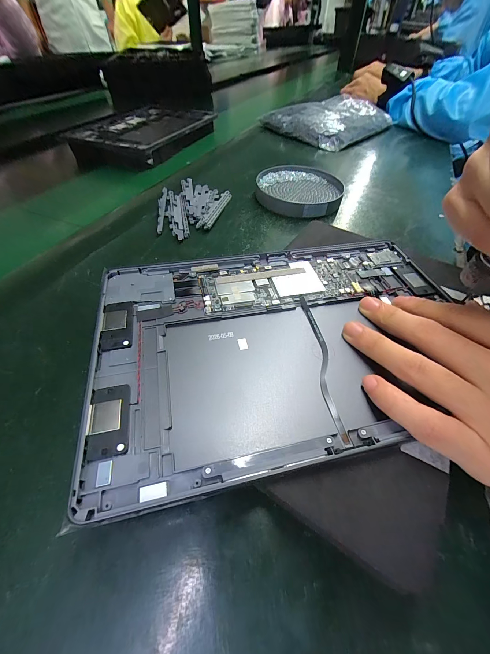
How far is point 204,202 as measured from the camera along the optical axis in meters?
0.337

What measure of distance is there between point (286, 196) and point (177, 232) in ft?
0.525

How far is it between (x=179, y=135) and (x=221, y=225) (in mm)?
268

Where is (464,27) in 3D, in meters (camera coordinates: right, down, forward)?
(0.963, -1.316, 1.189)

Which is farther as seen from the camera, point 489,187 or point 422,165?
point 422,165

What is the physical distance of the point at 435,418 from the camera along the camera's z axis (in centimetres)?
12.8

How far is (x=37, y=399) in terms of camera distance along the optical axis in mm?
172

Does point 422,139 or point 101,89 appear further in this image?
point 101,89

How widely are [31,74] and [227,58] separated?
113.2cm

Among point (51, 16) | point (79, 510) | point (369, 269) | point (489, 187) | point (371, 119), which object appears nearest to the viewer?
point (79, 510)

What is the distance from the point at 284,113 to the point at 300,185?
28.0 centimetres

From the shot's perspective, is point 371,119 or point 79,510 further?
point 371,119

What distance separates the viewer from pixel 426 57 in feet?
2.524

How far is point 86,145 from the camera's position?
408mm

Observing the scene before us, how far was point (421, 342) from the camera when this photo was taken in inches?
6.39

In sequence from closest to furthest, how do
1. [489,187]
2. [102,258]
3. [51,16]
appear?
[489,187]
[102,258]
[51,16]

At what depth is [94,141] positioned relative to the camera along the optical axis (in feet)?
1.338

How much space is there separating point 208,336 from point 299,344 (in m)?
0.062

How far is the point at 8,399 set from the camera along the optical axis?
6.72 inches

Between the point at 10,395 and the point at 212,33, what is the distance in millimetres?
2075

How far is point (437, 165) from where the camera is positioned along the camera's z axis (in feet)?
1.968

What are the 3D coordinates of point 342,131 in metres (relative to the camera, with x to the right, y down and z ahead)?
(0.184, -0.370, 0.511)

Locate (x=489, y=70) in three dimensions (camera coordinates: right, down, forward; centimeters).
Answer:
(45.1, -47.3, 50.0)
